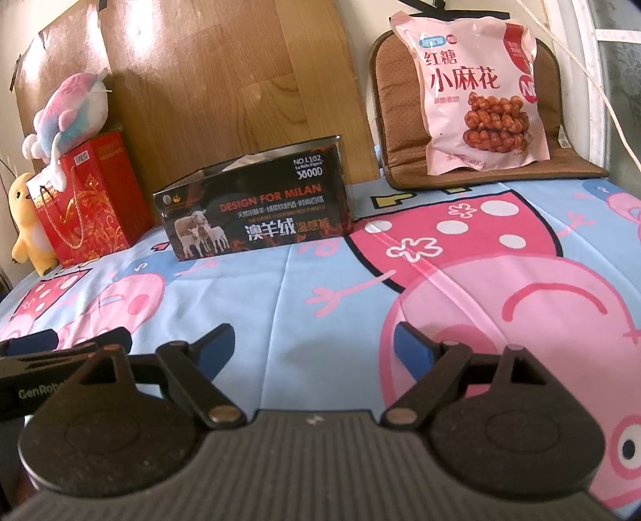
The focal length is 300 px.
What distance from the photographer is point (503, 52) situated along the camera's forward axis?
0.27 metres

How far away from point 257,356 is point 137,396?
11.3 centimetres

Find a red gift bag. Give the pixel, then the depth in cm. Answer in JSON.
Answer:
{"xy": [90, 204], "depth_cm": 37.9}

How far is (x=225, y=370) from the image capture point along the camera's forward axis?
160mm

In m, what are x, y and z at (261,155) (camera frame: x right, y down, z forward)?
(-0.068, -0.130, 0.357)

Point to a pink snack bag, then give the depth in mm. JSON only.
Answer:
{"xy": [483, 92], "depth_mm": 288}

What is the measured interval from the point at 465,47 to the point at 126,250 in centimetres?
55.9

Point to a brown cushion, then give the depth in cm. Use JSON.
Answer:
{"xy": [400, 120], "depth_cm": 40.4}

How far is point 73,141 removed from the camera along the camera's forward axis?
12.80 inches

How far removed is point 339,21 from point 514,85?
0.26 m

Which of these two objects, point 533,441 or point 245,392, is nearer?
point 533,441

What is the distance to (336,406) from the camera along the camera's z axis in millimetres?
126

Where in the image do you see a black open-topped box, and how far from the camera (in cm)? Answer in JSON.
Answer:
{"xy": [256, 209], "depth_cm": 26.9}

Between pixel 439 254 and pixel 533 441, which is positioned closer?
pixel 533 441

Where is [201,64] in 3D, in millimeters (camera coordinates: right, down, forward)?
(-177, -301, 368)

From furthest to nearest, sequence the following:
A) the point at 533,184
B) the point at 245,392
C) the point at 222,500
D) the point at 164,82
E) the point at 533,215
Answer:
1. the point at 164,82
2. the point at 533,184
3. the point at 533,215
4. the point at 245,392
5. the point at 222,500

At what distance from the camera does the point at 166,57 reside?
35.8cm

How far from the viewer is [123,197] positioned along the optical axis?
1.362ft

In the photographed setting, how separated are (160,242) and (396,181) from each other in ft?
1.11

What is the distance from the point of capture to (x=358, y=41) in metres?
0.35

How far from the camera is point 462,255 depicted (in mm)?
200
